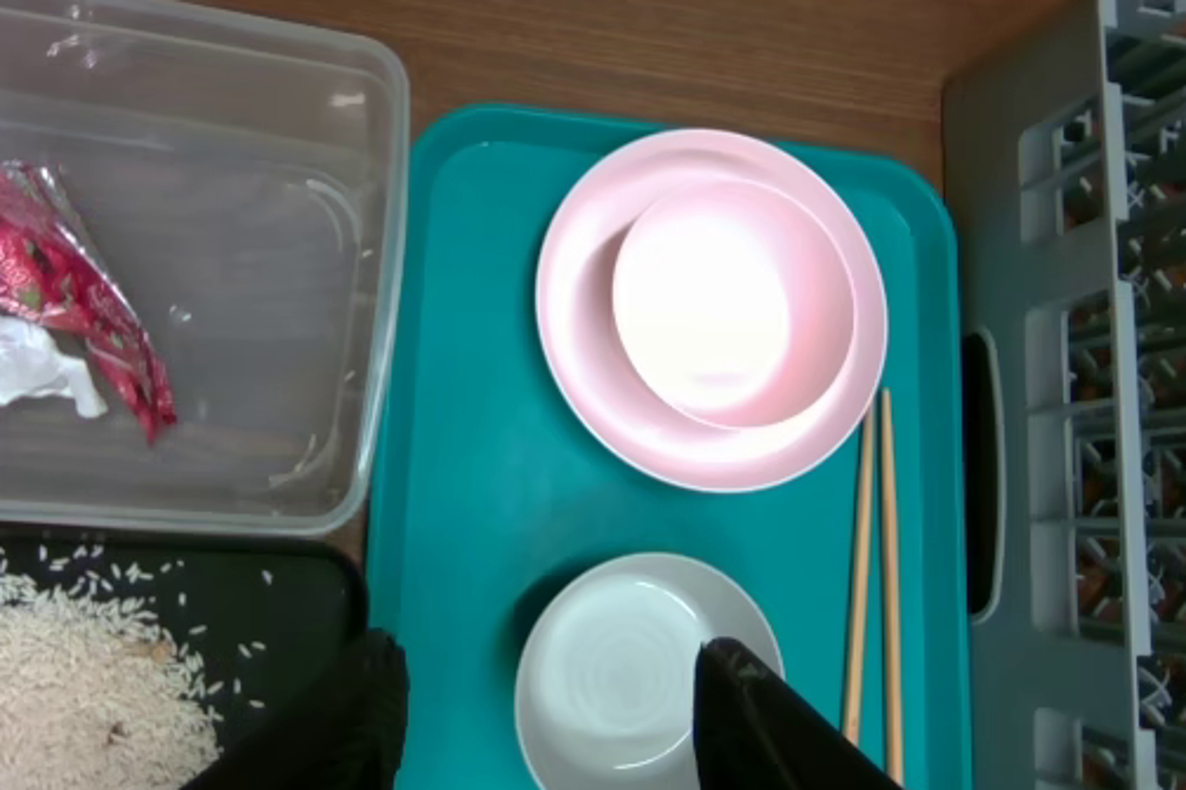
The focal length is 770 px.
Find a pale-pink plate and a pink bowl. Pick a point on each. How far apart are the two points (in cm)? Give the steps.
Pale-pink plate: pixel (701, 456), depth ≈ 37.9 cm
Pink bowl: pixel (732, 279), depth ≈ 39.9 cm
Offset across the image ≈ 9.3 cm
Depth offset = 39.9 − 37.9 = 2.0 cm
Distance = √(offset across the image² + depth offset²) = √(9.3² + 2.0²) = 9.5 cm
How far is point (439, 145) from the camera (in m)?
0.38
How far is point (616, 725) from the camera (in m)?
0.36
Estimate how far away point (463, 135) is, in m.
0.39
